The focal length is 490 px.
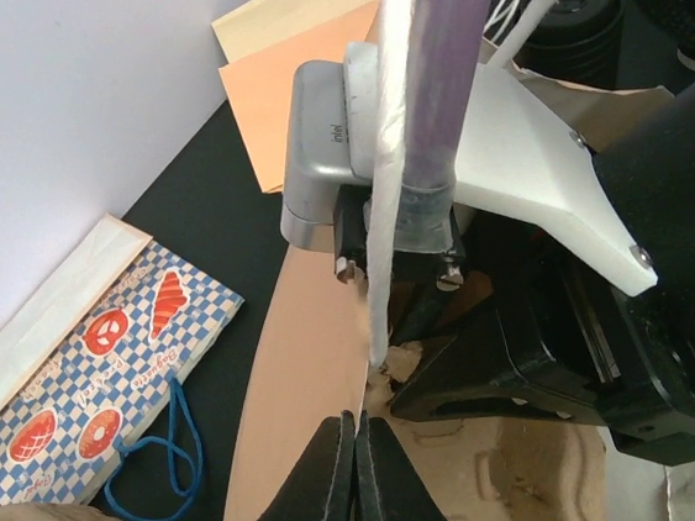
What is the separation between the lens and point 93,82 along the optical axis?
56.0cm

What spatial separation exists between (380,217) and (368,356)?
0.107ft

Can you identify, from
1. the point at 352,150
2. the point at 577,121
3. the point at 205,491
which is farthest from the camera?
the point at 205,491

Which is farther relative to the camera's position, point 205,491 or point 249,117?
point 249,117

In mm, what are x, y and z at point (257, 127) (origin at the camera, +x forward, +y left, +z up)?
(514, 95, 140)

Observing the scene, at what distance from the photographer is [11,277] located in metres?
0.561

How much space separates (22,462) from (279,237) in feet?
1.056

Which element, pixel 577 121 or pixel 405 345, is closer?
pixel 405 345

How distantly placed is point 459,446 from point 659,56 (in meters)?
0.451

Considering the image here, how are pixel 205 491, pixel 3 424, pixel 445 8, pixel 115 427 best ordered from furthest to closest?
pixel 3 424, pixel 115 427, pixel 205 491, pixel 445 8

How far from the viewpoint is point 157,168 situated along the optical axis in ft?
2.162

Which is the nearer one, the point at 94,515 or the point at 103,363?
the point at 94,515

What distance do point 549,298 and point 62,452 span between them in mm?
478

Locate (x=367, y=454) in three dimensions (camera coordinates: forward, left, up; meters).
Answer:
(0.072, -0.003, -0.029)

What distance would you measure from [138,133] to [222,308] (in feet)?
0.989

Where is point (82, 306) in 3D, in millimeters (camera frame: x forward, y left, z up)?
(502, 276, -48)

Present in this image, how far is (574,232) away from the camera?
0.096 meters

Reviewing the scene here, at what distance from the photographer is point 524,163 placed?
9.5 cm

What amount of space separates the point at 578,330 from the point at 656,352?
0.020m

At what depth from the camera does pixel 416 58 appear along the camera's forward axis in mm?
70

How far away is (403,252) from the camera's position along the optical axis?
9.1 centimetres

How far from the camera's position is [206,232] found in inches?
21.49

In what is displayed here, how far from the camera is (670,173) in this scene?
10.4 cm
